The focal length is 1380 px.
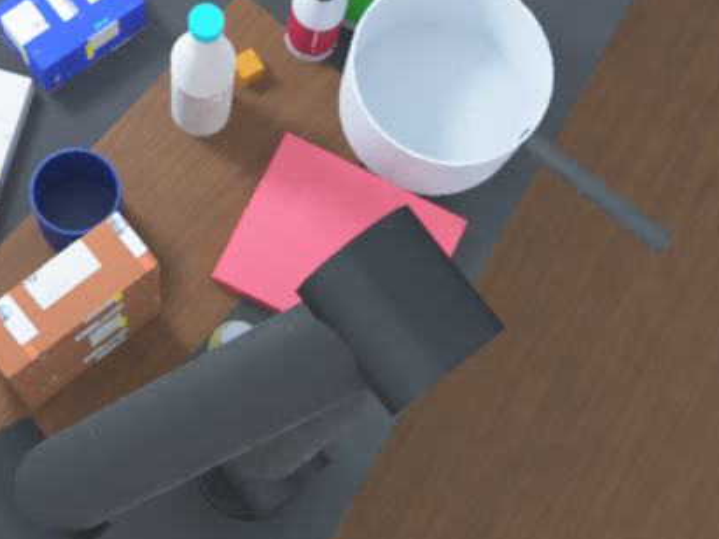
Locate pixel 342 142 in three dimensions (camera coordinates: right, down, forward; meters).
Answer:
(-0.018, -0.131, 1.425)

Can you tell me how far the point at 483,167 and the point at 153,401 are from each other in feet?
1.906

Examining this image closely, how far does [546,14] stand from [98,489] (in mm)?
831

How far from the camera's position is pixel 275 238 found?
1.372 m

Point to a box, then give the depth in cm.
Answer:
(70, 16), 134.8 cm

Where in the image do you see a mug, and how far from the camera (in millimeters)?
[74,195], 1371 millimeters

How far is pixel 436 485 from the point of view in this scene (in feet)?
7.000

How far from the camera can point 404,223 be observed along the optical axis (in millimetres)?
786

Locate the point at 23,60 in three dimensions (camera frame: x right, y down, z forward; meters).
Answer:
(-0.341, -0.212, 1.389)

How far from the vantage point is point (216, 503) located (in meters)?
1.296

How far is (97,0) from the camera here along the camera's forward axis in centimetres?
135.5

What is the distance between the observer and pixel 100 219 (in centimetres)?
136.9

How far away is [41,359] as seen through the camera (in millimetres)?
1147

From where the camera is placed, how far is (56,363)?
1208mm
